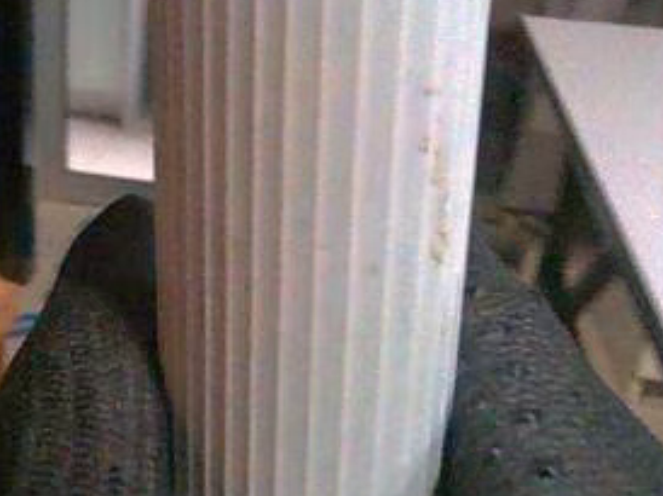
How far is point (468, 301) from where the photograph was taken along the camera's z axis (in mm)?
73

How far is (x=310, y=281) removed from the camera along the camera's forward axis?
0.203 feet

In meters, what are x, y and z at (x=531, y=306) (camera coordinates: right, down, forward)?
(0.014, 0.004, 0.074)

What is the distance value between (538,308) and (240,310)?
0.076 feet

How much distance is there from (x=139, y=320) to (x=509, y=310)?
2.6 cm

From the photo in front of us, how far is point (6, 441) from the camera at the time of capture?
0.061m

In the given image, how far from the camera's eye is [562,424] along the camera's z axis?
0.064m

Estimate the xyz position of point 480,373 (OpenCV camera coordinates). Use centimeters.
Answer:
(1.0, 0.8, 6.8)

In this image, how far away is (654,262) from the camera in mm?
501

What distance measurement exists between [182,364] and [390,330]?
15 mm

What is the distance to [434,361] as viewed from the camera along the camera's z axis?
0.066 metres

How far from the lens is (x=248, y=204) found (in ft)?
0.202

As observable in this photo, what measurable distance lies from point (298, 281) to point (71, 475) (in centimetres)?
1.8

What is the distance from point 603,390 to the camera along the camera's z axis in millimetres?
67

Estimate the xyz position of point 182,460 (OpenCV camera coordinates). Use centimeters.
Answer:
(-1.1, 1.5, 6.9)

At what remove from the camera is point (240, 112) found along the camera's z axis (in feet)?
0.198

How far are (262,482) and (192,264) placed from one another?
0.015 meters
